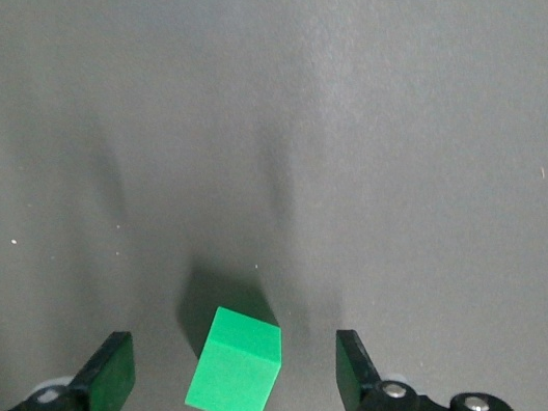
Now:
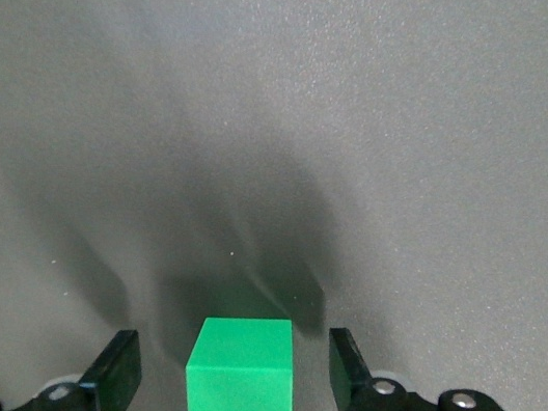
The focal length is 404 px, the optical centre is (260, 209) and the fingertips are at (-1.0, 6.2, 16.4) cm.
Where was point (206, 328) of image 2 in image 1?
[218, 316]
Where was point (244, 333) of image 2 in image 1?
[249, 328]
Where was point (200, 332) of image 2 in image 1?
[214, 318]
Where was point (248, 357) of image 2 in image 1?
[250, 347]
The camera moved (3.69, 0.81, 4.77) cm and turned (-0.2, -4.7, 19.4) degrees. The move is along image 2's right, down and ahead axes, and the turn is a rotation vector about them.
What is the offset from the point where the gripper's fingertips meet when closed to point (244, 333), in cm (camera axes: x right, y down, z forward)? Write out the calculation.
Match in image 1: (249, 328)
Lens distortion: small
Corrected for the turn = (249, 328) rotated by (0.2, 4.7, -19.4) degrees = (322, 318)
Disparity in x = 322 - 244 = 78 px
Pixels from centre = 322 - 260 = 62 px
Depth = (focal length * move right - pixels from centre * move ahead) / disparity = (404 * 3.69 - 62 * 4.77) / 78 = (1490.76 - 295.74) / 78 = 1195.02 / 78 = 15.3 cm
Right of the camera = (x - centre x) * depth / focal length = (244 - 260) * 15.3 / 404 = -0.6 cm
Down from the camera = (y - centre y) * depth / focal length = (333 - 209) * 15.3 / 404 = 4.7 cm
Offset = (right, down, depth) - fingertips = (-0.6, 4.7, 15.3) - (-1.0, 6.2, 16.4) = (0.4, -1.5, -1.1) cm
Would closing now pinch that exact spot? maybe
